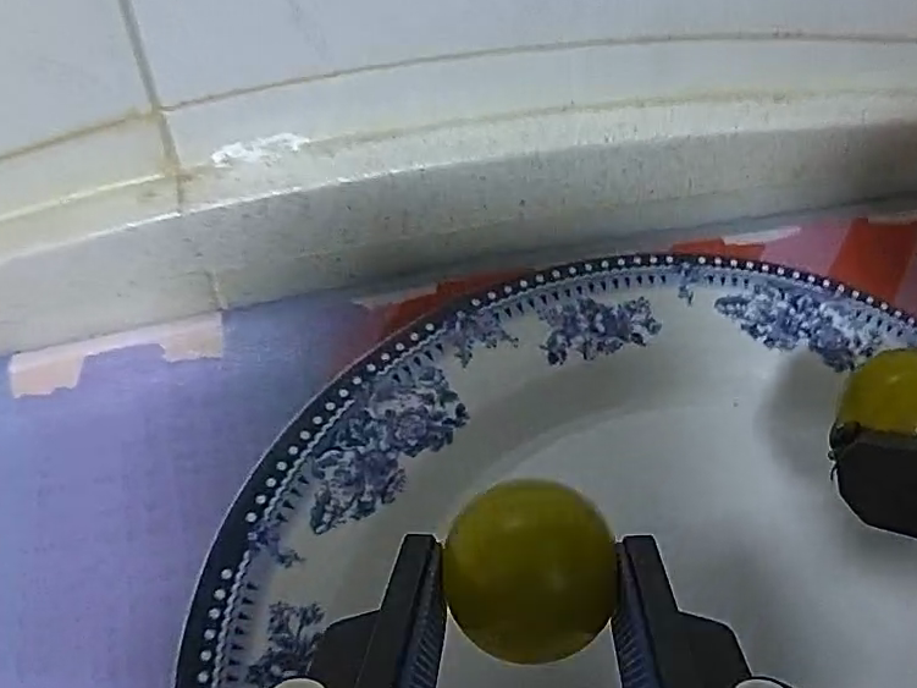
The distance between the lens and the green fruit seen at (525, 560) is 4.1 inches.
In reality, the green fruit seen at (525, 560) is 1.0 inches wide.
